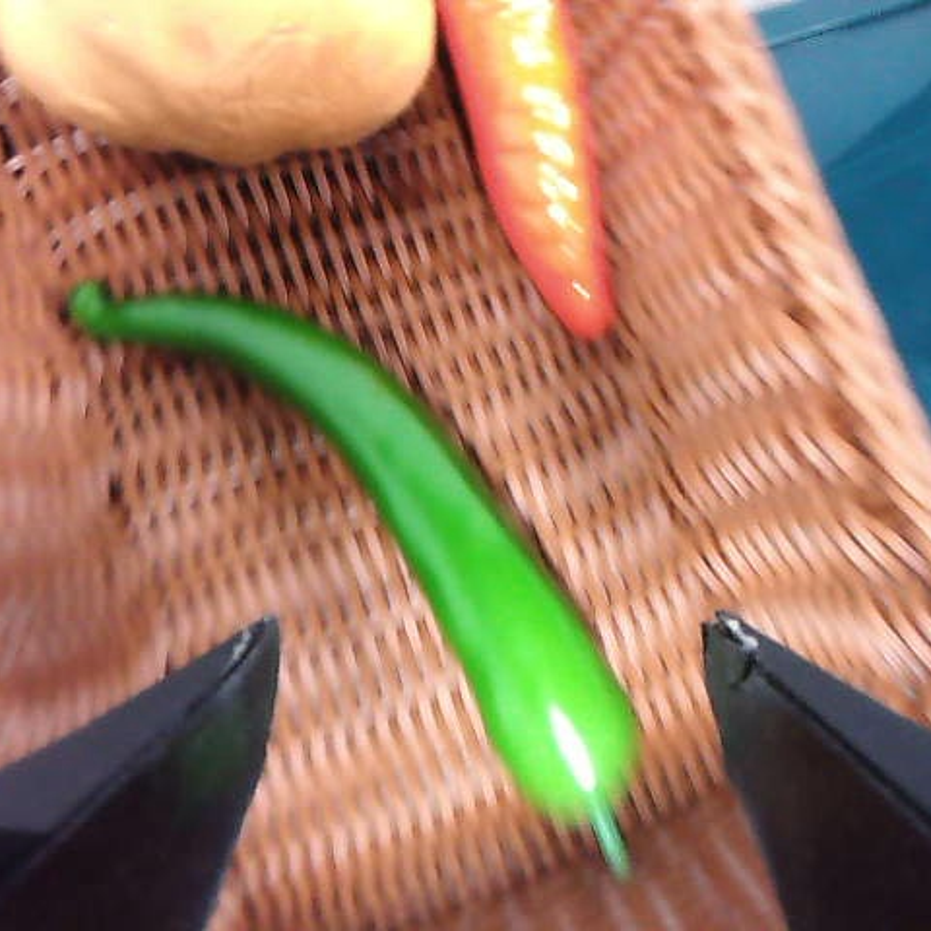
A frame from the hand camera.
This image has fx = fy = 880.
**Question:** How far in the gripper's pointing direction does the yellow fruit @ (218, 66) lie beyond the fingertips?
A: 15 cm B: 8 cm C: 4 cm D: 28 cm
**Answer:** B

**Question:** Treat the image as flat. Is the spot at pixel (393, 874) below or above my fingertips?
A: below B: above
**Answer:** A

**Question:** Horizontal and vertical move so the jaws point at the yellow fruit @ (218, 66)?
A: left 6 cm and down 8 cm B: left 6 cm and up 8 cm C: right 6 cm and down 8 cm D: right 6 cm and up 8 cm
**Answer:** B

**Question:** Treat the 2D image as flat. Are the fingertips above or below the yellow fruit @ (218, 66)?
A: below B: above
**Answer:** A

